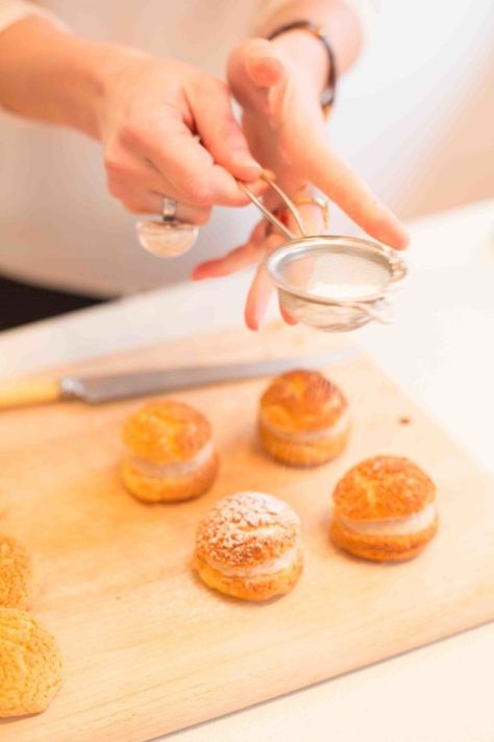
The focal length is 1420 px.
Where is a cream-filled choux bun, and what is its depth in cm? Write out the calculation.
Position in the image: (249, 547)
Opposite edges: (195, 553), (299, 541)
Span in the image = sqrt((299 - 195)^2 + (553 - 541)^2) = 105 px
Actual span: about 5.4 cm
Depth = focal length * actual span / span in the image = 1420 * 5.4 / 105 = 73.0 cm
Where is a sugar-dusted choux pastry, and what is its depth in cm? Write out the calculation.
Position in the image: (385, 509)
Opposite edges: (334, 541), (430, 480)
Span in the image = sqrt((430 - 334)^2 + (541 - 480)^2) = 114 px
Actual span: about 6.0 cm
Depth = focal length * actual span / span in the image = 1420 * 6.0 / 114 = 74.7 cm
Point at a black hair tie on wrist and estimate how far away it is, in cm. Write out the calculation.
Position in the image: (327, 47)
Opposite edges: (297, 21), (334, 101)
Span in the image = sqrt((334 - 297)^2 + (101 - 21)^2) = 88 px
Actual span: about 5.3 cm
Depth = focal length * actual span / span in the image = 1420 * 5.3 / 88 = 85.5 cm
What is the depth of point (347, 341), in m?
0.939
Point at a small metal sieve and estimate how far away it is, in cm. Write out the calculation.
Position in the image: (329, 273)
Opposite edges: (240, 184), (390, 313)
Span in the image = sqrt((390 - 240)^2 + (313 - 184)^2) = 198 px
Actual span: about 9.3 cm
Depth = focal length * actual span / span in the image = 1420 * 9.3 / 198 = 66.7 cm
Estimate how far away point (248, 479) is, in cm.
82.0
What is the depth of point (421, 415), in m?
0.862
